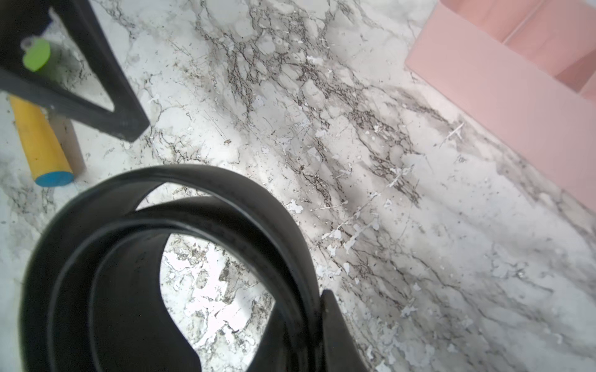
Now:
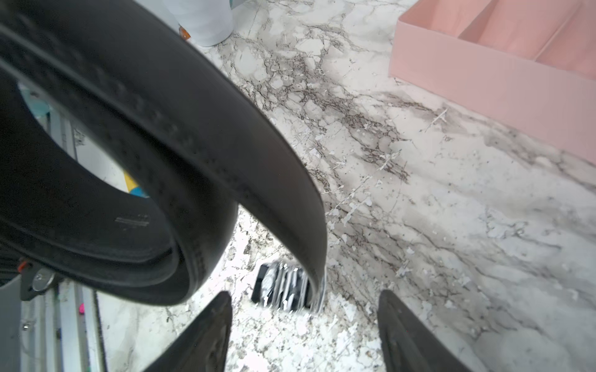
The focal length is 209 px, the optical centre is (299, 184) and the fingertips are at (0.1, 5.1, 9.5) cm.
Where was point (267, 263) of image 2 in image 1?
[250, 294]
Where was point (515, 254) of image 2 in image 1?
[514, 295]
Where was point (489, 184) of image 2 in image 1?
[497, 217]
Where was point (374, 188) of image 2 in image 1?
[383, 208]
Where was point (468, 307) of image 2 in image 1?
[468, 351]
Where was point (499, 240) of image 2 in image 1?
[502, 280]
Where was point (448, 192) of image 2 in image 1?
[458, 222]
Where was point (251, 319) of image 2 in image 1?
[229, 366]
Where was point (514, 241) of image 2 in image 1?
[514, 282]
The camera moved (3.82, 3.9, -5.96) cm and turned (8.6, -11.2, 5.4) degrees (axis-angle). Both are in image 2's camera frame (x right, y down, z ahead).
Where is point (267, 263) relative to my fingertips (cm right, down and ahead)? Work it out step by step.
Match in image 1: (250, 294)
Lens distortion: small
With the camera's turn undone = (250, 294) rotated by (-8.6, 11.2, -5.4) degrees = (302, 337)
Disparity in y = 337 - 263 = 74 px
Pixels from centre = 337 - 184 = 153 px
Depth = (focal length * move down - pixels from centre * move ahead) / disparity = (209 * 3.9 - 153 * (-5.96)) / 74 = (815.1 - (-911.88)) / 74 = 1726.98 / 74 = 23.3 cm
Right of the camera ≈ -3.6 cm
Down from the camera ≈ 8.2 cm
From the fingertips = (right, down, depth) - fingertips = (-3.6, 8.2, 23.3) - (0.1, 5.1, 9.5) = (-3.7, 3.1, 13.8) cm
Would the fingertips close on that exact spot? no
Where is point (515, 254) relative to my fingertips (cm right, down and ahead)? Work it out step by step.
Match in image 1: (514, 295)
Lens distortion: small
With the camera's turn undone = (514, 295) rotated by (-8.6, 11.2, -5.4) degrees = (674, 350)
Disparity in x = 674 - 515 = 159 px
Pixels from centre = 674 - 299 = 375 px
Depth = (focal length * move right - pixels from centre * move ahead) / disparity = (209 * 3.82 - 375 * (-5.96)) / 159 = (798.38 - (-2235)) / 159 = 3033.38 / 159 = 19.1 cm
Right of the camera ≈ 19.8 cm
Down from the camera ≈ 6.0 cm
From the fingertips = (right, down, depth) - fingertips = (19.8, 6.0, 19.1) - (0.1, 5.1, 9.5) = (19.7, 0.9, 9.6) cm
Would the fingertips close on that exact spot? no
